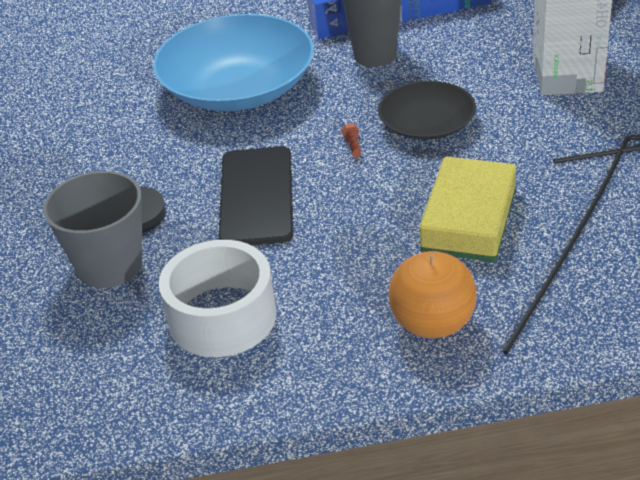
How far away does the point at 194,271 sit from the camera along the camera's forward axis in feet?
3.25

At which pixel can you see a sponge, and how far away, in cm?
[468,209], 101.6 cm

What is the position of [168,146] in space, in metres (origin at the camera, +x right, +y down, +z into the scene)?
(-0.157, -0.097, 1.182)

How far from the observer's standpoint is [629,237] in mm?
1018

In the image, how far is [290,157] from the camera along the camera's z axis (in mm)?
1138

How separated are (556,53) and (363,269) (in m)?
0.33

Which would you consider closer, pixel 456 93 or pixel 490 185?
pixel 490 185

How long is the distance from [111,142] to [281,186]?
0.21m

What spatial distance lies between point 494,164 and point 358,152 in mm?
143

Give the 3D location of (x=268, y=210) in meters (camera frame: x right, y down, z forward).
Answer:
(-0.048, -0.028, 1.076)

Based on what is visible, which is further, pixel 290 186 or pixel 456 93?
pixel 456 93

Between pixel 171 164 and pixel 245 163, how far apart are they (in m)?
0.08

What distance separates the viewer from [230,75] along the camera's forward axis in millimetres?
1267

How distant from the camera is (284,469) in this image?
67.28 inches

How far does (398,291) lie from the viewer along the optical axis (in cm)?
91.5

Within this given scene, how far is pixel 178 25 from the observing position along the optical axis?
1.37 m

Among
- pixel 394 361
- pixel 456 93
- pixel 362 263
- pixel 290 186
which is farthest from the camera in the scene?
pixel 456 93

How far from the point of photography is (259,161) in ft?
3.73

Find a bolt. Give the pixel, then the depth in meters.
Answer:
[352, 139], 1.144 meters
